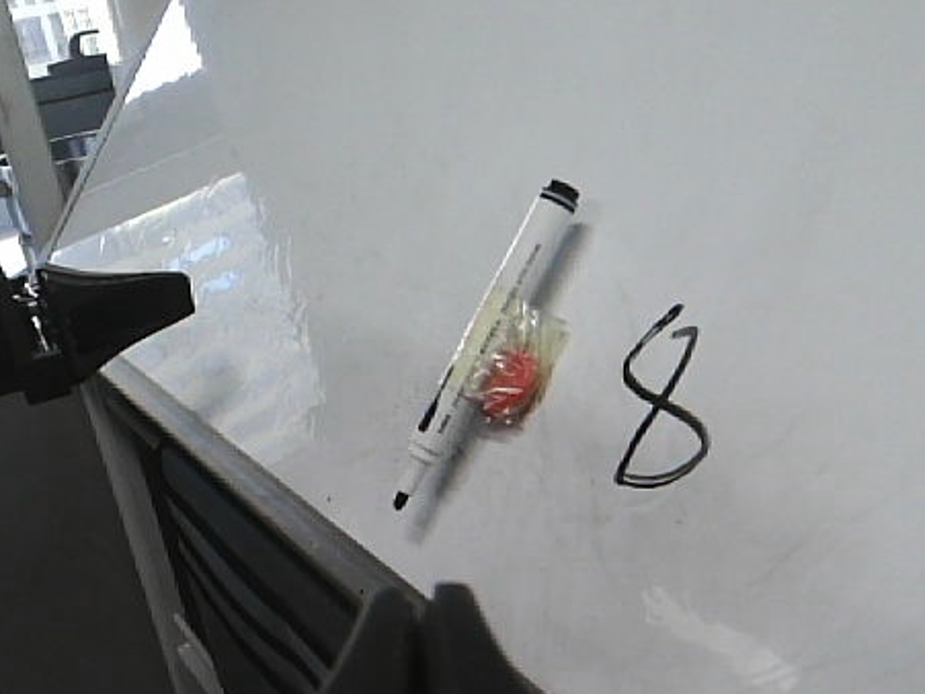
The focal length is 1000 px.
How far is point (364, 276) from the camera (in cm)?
51.3
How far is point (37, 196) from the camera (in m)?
0.978
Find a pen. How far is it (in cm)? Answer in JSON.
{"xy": [524, 265], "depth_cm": 40.5}
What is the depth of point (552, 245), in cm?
40.0
